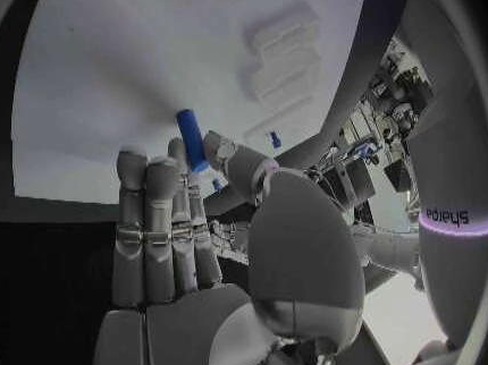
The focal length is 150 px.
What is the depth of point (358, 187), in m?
1.011
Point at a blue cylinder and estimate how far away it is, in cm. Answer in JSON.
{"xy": [191, 135], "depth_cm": 11.8}
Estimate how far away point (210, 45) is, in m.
0.088
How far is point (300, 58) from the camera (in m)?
0.117
